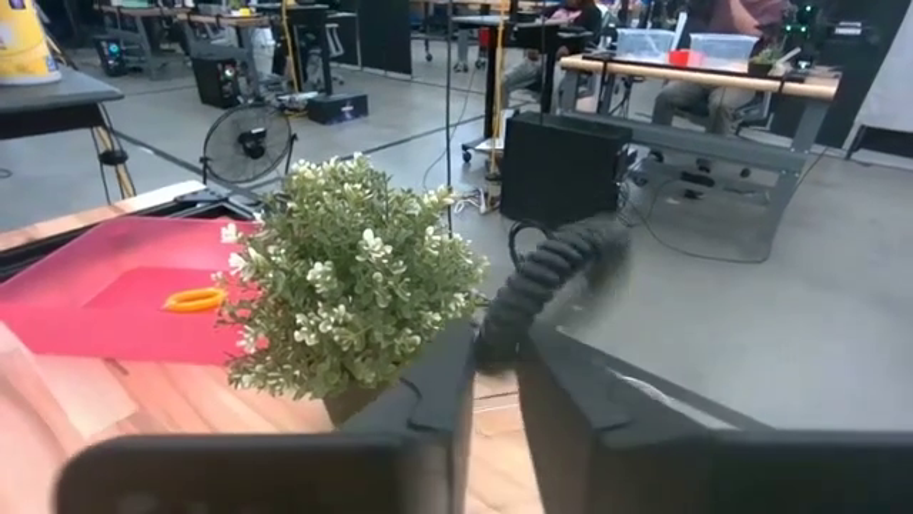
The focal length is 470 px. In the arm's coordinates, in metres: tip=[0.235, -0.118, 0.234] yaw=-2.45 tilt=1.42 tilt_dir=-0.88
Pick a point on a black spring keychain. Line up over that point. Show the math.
Black spring keychain: pixel (549, 279)
Spot straight below the gripper: (497, 338)
Gap right in the image ≈ 0.010 m
Gap up in the image ≈ -0.004 m
Image right, in the arm's axes = (cos(yaw), sin(yaw)) = (cos(-2.45), sin(-2.45)) = (-0.770, -0.638)
Image up, in the arm's axes = (-sin(yaw), cos(yaw)) = (0.638, -0.770)
Move = gap right × image right + gap up × image up = 0.010 × (-0.770, -0.638) + (-0.004) × (0.638, -0.770) = (-0.010, -0.003) m
Goal = tip + move = (0.235, -0.118) + (-0.010, -0.003) = (0.225, -0.121) m
Length of the move = √((-0.010)² + (-0.003)²) = 0.010 m
Already lined up (within 0.02 m)? 0.010 < 0.02, so yes
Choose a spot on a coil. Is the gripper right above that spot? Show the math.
Coil: pixel (498, 336)
Spot straight below the gripper: (497, 338)
Gap right in the image ≈ -0.001 m
Gap up in the image ≈ -0.009 m
Image right, in the arm's axes = (cos(yaw), sin(yaw)) = (cos(-2.45), sin(-2.45)) = (-0.770, -0.638)
Image up, in the arm's axes = (-sin(yaw), cos(yaw)) = (0.638, -0.770)
Move = gap right × image right + gap up × image up = -0.001 × (-0.770, -0.638) + (-0.009) × (0.638, -0.770) = (-0.005, 0.008) m
Goal = tip + move = (0.235, -0.118) + (-0.005, 0.008) = (0.230, -0.110) m
Length of the move = √((-0.005)² + 0.008²) = 0.009 m
Lined up (within 0.02 m)? 0.009 < 0.02, so yes
